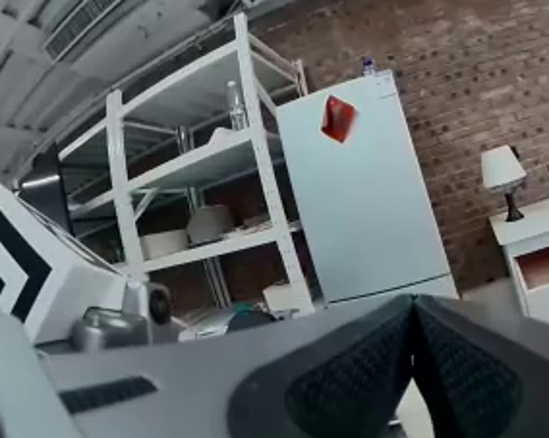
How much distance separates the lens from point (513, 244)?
868 mm

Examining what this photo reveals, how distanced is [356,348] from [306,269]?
1.59m

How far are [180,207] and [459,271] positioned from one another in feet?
6.66

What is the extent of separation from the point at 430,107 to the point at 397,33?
0.54m

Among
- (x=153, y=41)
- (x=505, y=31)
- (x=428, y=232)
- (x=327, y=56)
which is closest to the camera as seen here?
(x=428, y=232)

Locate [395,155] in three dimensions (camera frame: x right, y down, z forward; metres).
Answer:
(0.434, -0.231, 1.002)

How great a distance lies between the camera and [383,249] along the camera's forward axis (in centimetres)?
107.6

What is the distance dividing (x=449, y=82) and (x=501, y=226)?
0.92 metres

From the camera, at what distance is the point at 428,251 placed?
99.2cm

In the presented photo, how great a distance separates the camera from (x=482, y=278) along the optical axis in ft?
4.60

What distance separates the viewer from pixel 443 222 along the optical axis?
1477 millimetres

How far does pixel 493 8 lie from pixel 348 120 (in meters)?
1.31

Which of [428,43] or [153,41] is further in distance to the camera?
[153,41]

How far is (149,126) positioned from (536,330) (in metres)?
2.22

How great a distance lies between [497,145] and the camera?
124.6 cm

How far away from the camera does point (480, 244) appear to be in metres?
1.38

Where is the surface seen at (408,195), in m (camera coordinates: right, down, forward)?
(0.481, -0.074, 0.998)

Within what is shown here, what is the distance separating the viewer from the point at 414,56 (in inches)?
55.84

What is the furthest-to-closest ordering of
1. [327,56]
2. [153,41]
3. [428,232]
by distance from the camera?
[153,41]
[327,56]
[428,232]

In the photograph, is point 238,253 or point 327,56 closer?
point 327,56

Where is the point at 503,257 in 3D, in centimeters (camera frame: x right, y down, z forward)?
(124.2, 29.4, 132.3)

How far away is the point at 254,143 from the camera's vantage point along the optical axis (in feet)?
4.06

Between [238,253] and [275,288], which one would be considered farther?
[238,253]
